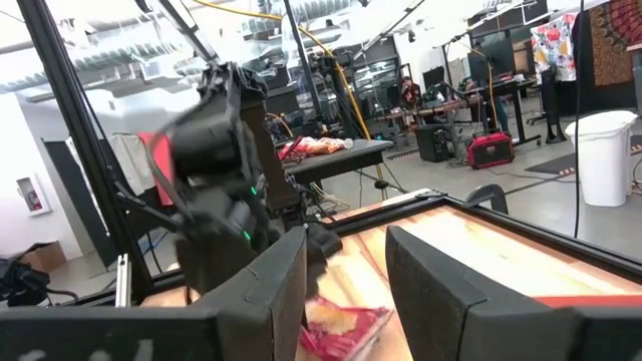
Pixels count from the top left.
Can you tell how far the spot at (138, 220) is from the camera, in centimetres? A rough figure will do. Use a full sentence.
The spot at (138, 220) is at a depth of 71 centimetres.

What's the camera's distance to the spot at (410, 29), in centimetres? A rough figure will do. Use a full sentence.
In this image, the depth of the spot at (410, 29) is roughly 495 centimetres.

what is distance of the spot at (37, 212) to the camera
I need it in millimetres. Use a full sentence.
Relative to the camera, the spot at (37, 212) sits at a depth of 3981 millimetres.

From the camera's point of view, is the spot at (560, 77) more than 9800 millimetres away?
no

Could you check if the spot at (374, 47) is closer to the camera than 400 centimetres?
no

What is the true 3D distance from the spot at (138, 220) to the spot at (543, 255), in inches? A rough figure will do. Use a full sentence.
The 3D distance between the spot at (138, 220) and the spot at (543, 255) comes to 30 inches.

